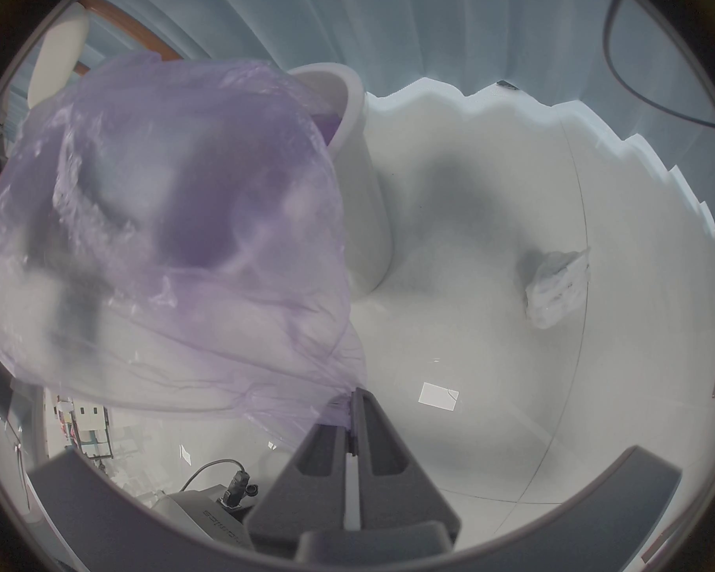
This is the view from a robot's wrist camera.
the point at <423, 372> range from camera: 251 mm.
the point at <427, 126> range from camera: 324 mm.
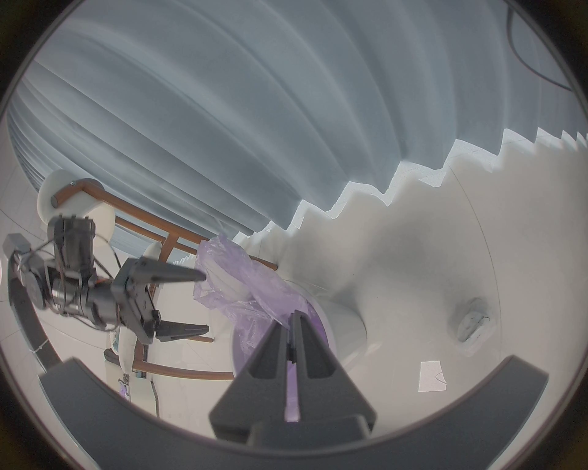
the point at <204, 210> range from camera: 611 mm.
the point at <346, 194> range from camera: 526 mm.
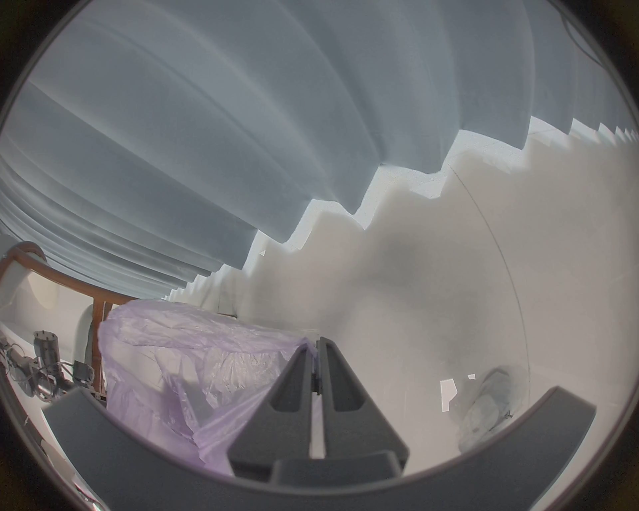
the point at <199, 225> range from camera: 385 mm.
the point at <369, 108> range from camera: 213 mm.
